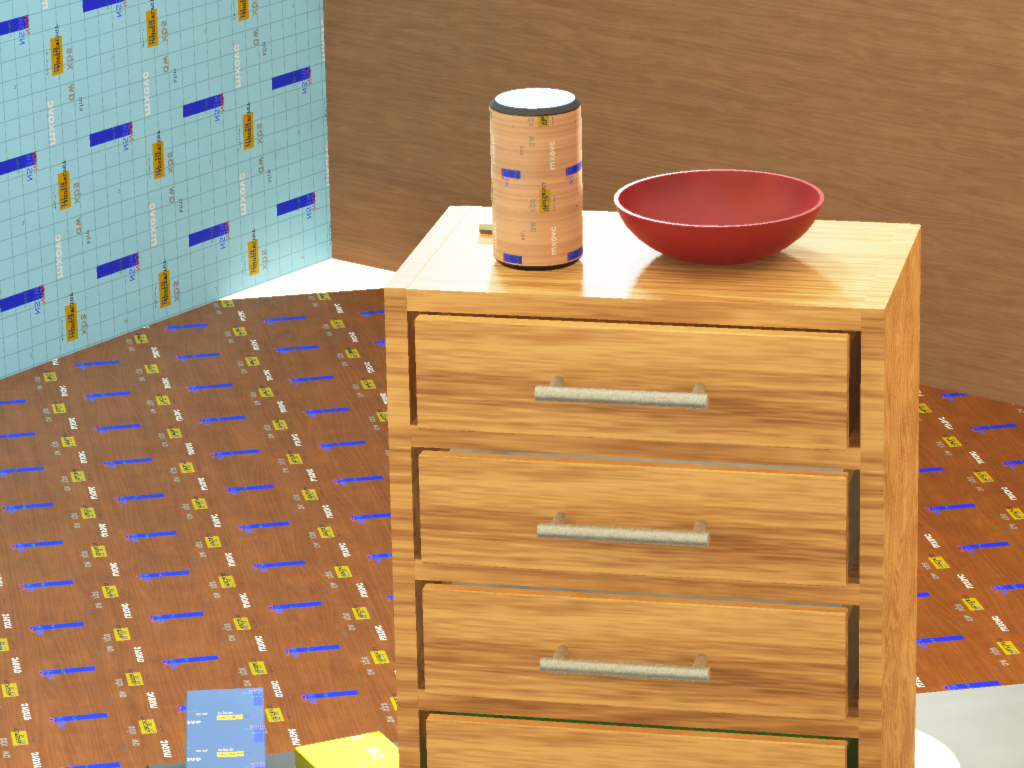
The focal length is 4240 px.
Out of the spot at column 101, row 46 and the can @ column 536, row 179, the one further from the camera is the spot at column 101, row 46.
From the viewpoint of this photo, the spot at column 743, row 524 is 3.03 m away.
Seen from the camera, the bowl @ column 719, row 214 lies at a depth of 3.16 m.
Comparing the spot at column 603, row 198 and the spot at column 899, row 760, the smaller distance from the camera belongs to the spot at column 899, row 760.
The bowl @ column 719, row 214 lies at a distance from the can @ column 536, row 179 of about 0.18 m.
